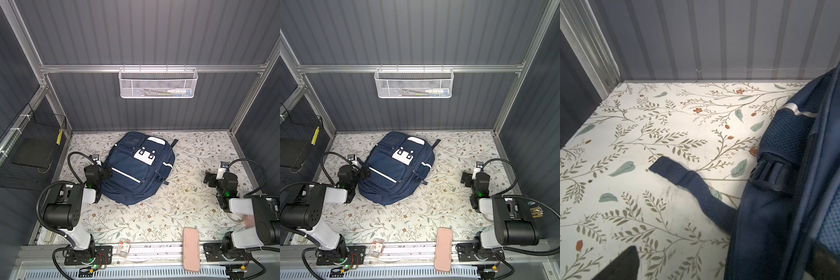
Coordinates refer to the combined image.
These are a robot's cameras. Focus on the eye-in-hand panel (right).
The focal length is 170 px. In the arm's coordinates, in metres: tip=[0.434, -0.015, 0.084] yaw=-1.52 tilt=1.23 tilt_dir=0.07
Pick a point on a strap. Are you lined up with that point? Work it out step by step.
Strap: pixel (690, 188)
Spot straight below the gripper: (726, 275)
Offset right in the image: about -0.040 m
Offset up in the image: about 0.085 m
Image right, in the arm's axes = (cos(yaw), sin(yaw)) = (cos(-1.52), sin(-1.52)) = (0.051, -0.999)
Image up, in the arm's axes = (-sin(yaw), cos(yaw)) = (0.999, 0.051)
Move = offset right * image right + offset up * image up = -0.040 * (0.051, -0.999) + 0.085 * (0.999, 0.051) = (0.083, 0.044) m
New position = tip + move = (0.434, -0.015) + (0.083, 0.044) = (0.517, 0.029) m
Length of the move = sqrt(0.083^2 + 0.044^2) = 0.094 m
Lined up (within 0.02 m)? 0.094 >= 0.02, so no
